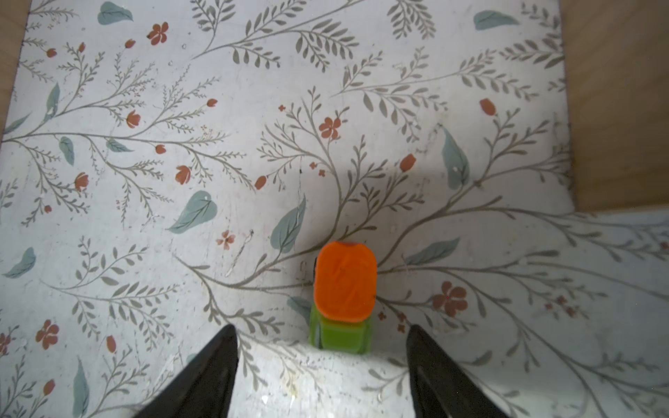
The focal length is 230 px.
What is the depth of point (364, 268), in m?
0.093
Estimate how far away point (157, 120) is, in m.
0.157
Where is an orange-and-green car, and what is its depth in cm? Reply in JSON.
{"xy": [344, 293], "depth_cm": 9.2}
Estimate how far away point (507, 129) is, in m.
0.122
